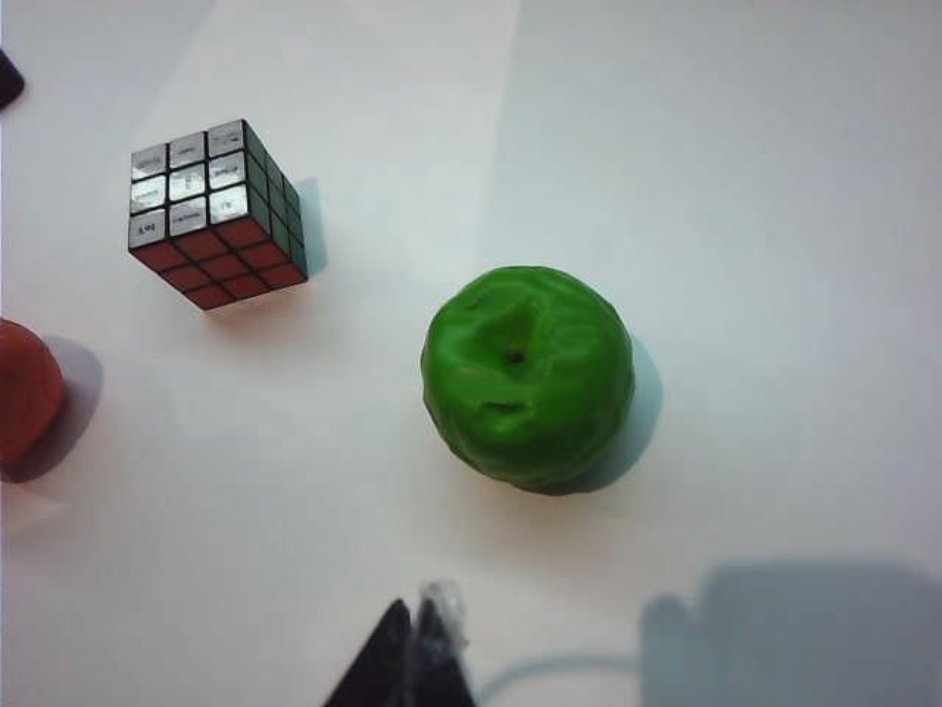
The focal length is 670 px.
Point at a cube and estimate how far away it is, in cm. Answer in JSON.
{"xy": [214, 224], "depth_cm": 28.9}
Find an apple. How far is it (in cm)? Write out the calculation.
Pixel: (527, 371)
Edge pixels: (436, 313), (616, 434)
Apparent span = sqrt((616 - 436)**2 + (434 - 313)**2) = 217 px
Actual span ~ 7.7 cm
Depth = focal length * actual span / apparent span = 670 * 7.7 / 217 = 23.8 cm
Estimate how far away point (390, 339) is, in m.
0.32
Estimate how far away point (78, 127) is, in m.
0.42
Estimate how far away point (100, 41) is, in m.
0.45
